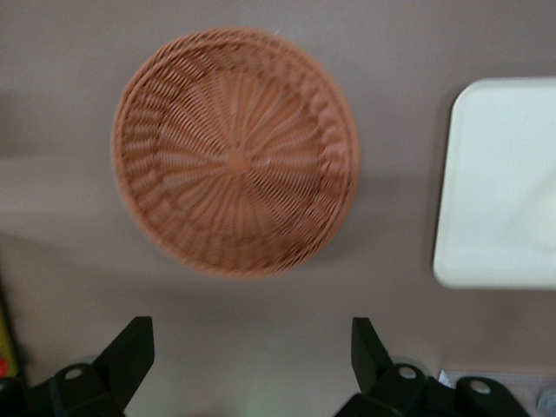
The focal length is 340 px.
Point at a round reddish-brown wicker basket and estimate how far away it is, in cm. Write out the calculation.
Location: (236, 142)
Edge pixels: (236, 29), (236, 277)
Apparent span = 277 - 29 = 248 px
Actual span: about 29.0 cm
Depth = focal length * actual span / apparent span = 340 * 29.0 / 248 = 39.8 cm
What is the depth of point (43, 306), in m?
0.545
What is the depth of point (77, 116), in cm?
44.7
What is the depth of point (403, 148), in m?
0.427
